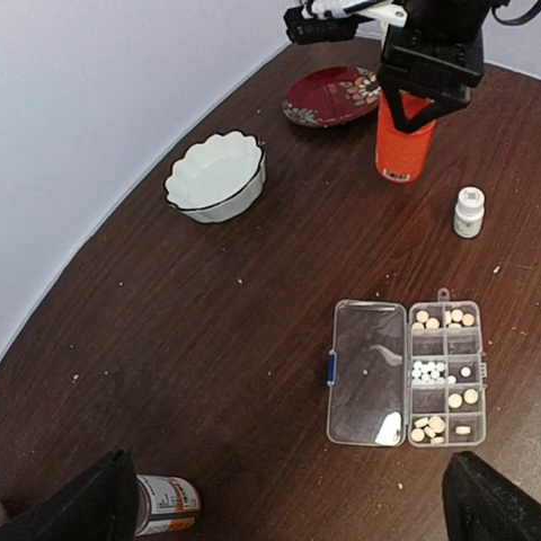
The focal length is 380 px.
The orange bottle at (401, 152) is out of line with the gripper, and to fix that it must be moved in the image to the left.
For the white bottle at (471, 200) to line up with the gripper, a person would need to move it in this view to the left.
